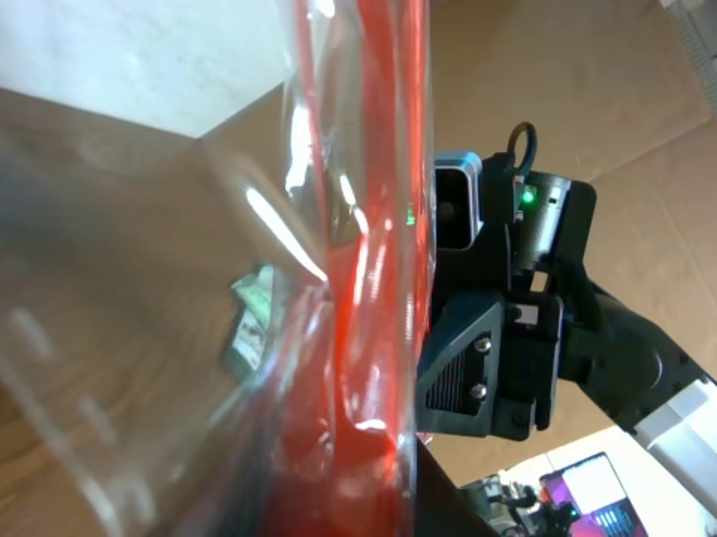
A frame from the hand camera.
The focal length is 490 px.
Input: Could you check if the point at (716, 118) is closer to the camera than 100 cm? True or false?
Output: true
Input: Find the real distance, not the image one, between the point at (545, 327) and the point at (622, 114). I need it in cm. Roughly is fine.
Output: ~68 cm
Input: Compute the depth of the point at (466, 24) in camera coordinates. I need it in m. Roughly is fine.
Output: Depth: 0.78 m.
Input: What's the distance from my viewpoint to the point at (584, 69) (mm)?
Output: 764 mm.
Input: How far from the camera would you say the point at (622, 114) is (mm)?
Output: Its depth is about 768 mm.
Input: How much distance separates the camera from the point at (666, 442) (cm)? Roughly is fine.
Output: It's 30 cm away.
